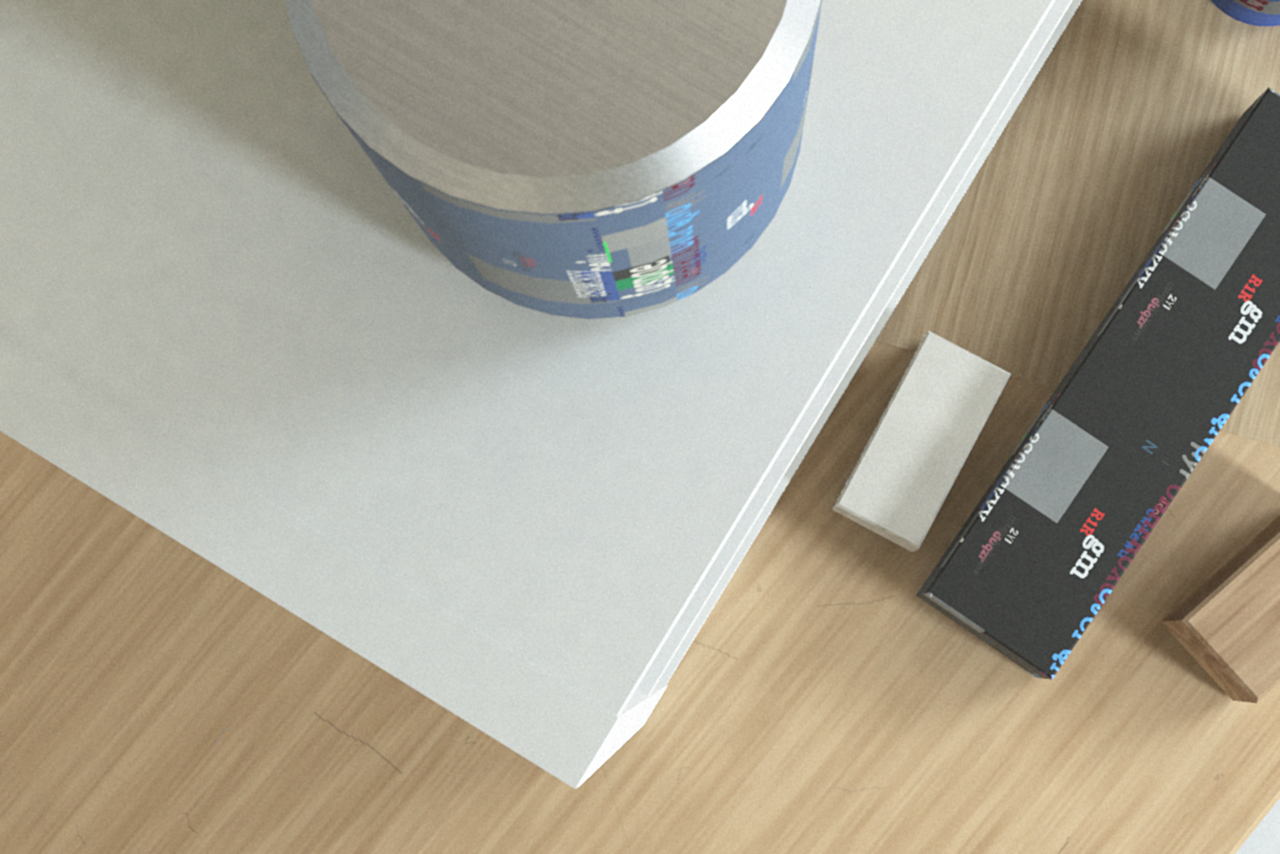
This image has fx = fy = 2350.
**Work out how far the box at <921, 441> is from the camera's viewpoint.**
72.6 cm

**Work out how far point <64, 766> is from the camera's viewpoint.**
75.3 cm

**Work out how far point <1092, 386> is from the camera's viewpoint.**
71.4 cm

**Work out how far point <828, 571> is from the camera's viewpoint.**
75.0 cm

